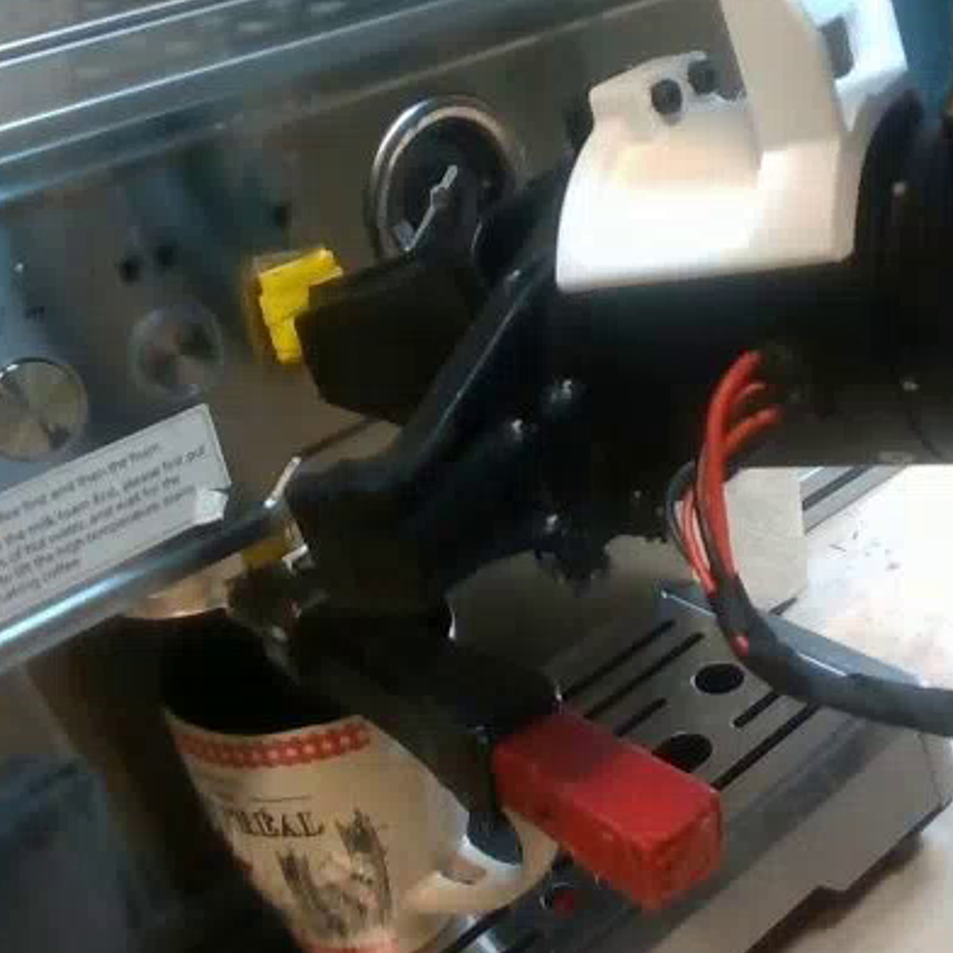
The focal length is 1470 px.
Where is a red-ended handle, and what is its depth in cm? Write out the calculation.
Location: (584, 791)
Opposite edges: (496, 744), (714, 867)
Apparent span = sqrt((714 - 496)**2 + (867 - 744)**2) = 250 px
True span ~ 5.1 cm
Distance = focal length * true span / apparent span = 1470 * 5.1 / 250 = 30.0 cm
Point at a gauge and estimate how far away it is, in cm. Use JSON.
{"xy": [429, 166], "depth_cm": 33.1}
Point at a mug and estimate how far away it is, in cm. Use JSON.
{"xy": [341, 864], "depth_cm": 40.7}
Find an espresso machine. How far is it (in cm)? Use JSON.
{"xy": [74, 195], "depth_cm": 27.4}
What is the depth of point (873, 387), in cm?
22.7
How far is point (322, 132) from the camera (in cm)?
30.9
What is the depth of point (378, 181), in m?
0.321
